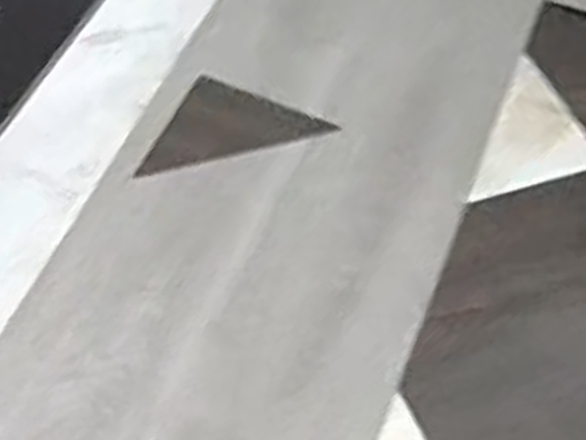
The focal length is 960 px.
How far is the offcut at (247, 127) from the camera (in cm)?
90.3
